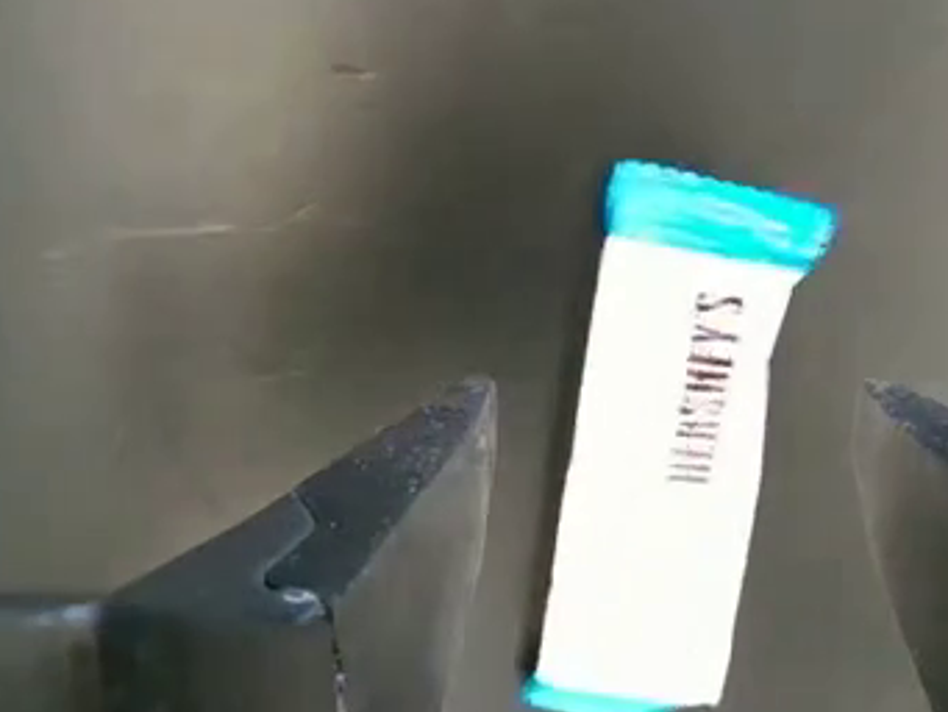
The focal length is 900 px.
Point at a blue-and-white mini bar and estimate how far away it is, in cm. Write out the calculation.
Location: (679, 440)
Endpoints: (568, 430), (760, 476)
Apparent span = sqrt((760 - 568)^2 + (476 - 430)^2) = 197 px
Real span: about 3.3 cm
Depth = focal length * real span / apparent span = 900 * 3.3 / 197 = 15.1 cm
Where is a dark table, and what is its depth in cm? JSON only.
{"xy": [29, 90], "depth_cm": 12.8}
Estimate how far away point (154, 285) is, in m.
0.135
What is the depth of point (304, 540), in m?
0.067
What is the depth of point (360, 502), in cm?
7.3
